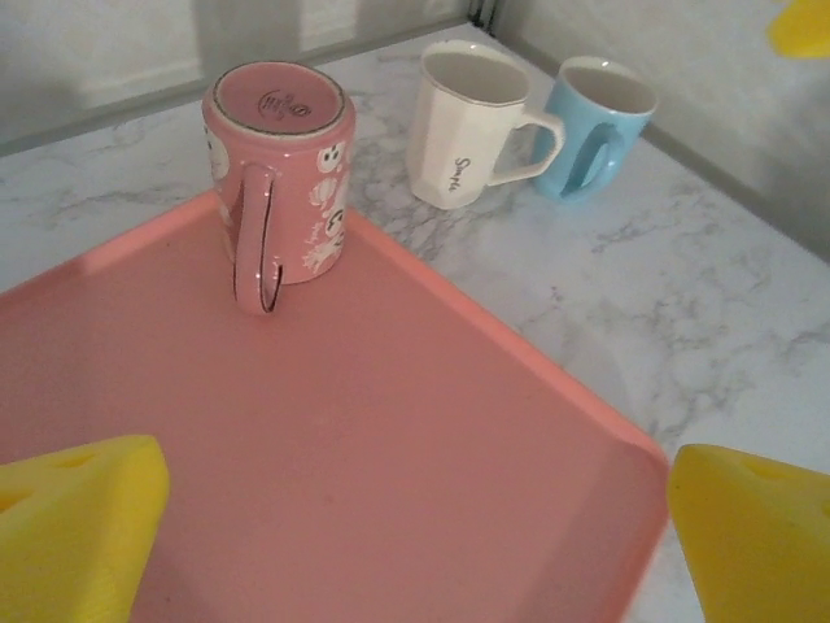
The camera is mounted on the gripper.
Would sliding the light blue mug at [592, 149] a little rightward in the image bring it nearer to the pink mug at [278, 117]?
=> no
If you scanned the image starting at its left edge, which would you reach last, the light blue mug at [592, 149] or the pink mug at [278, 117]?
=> the light blue mug
